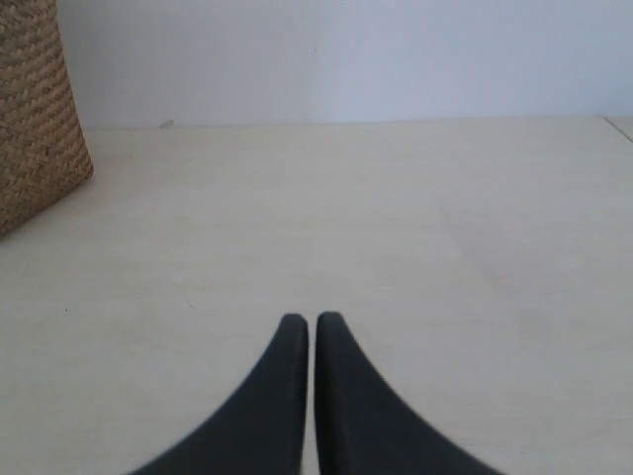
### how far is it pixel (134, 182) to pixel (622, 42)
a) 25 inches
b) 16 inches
a

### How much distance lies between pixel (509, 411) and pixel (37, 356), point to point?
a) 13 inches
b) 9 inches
a

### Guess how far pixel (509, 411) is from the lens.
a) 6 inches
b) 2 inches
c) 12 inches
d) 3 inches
c

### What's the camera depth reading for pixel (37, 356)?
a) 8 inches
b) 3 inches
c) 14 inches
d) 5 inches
c

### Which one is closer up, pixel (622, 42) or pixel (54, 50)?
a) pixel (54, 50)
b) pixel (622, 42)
a

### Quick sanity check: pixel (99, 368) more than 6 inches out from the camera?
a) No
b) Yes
b

